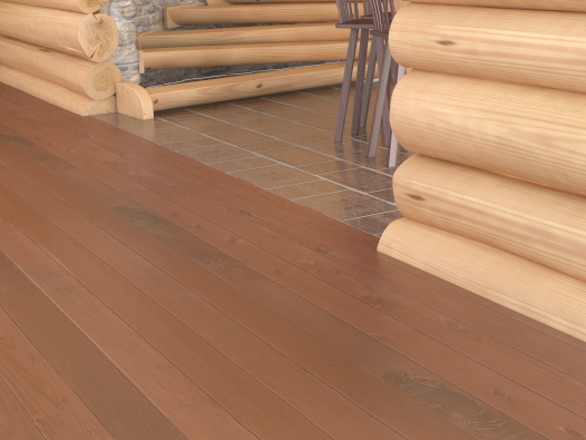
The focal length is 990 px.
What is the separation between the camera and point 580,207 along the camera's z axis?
3952mm

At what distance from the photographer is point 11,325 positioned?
403cm

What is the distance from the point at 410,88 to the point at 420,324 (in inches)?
47.3

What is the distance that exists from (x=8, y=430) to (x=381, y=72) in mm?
4129

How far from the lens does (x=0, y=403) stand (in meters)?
3.35

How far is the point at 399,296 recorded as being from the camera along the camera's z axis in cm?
429

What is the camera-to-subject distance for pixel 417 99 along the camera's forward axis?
457 cm

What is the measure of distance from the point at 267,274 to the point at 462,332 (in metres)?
1.04

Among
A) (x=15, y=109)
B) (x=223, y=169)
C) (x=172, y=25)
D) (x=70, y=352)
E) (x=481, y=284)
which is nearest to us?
(x=70, y=352)

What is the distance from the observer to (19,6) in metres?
10.2

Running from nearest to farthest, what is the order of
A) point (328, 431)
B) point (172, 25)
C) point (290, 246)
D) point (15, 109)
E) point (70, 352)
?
point (328, 431), point (70, 352), point (290, 246), point (15, 109), point (172, 25)

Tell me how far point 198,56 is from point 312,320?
5.57 metres

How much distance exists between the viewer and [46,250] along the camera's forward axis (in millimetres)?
4987

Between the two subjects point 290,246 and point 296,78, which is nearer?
point 290,246

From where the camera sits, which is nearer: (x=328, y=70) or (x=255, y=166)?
(x=255, y=166)

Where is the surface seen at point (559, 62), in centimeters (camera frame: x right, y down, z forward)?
(100, -59, 382)

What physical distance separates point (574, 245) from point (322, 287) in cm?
109

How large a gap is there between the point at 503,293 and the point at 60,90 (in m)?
6.10

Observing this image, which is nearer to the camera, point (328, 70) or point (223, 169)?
point (223, 169)

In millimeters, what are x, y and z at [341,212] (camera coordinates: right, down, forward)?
(267, -43, 5552)

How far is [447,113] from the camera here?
439 cm

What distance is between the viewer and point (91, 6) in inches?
331

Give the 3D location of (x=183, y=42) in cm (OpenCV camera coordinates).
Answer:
(-107, -174, 964)
